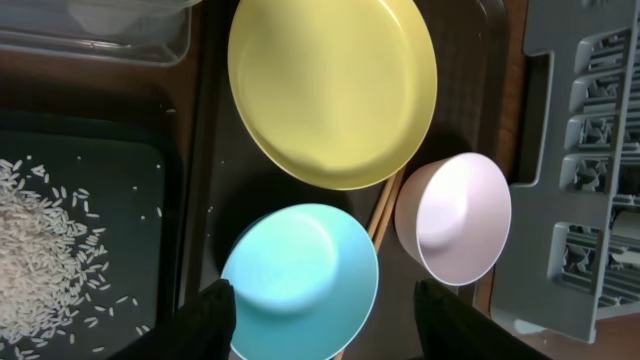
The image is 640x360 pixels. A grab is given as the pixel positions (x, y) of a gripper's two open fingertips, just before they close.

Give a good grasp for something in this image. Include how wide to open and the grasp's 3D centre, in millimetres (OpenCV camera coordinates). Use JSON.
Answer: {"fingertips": [[447, 201], [460, 134]], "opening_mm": 67, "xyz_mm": [127, -12, 314]}

